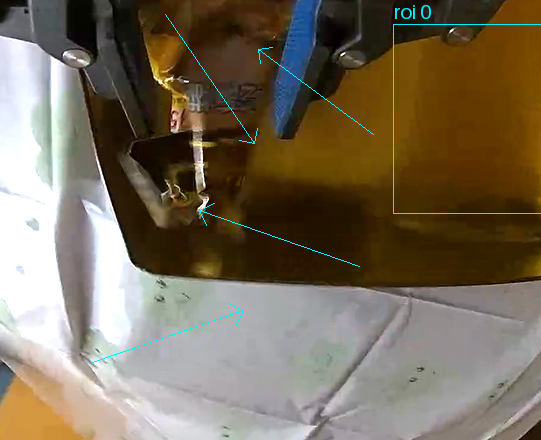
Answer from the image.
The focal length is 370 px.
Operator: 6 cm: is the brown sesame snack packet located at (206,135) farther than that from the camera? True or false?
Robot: true
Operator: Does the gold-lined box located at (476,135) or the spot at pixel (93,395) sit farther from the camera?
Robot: the spot at pixel (93,395)
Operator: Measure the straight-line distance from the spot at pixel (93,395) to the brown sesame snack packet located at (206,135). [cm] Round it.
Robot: roughly 65 cm
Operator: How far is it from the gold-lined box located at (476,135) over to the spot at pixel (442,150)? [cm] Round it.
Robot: roughly 2 cm
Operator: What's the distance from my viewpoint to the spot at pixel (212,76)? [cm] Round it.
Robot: roughly 13 cm
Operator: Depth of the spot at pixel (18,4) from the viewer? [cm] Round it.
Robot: roughly 5 cm
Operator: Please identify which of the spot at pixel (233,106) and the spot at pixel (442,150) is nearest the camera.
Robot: the spot at pixel (233,106)
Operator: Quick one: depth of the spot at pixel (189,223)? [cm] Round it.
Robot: roughly 17 cm
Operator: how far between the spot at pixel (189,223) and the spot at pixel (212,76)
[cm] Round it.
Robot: roughly 7 cm
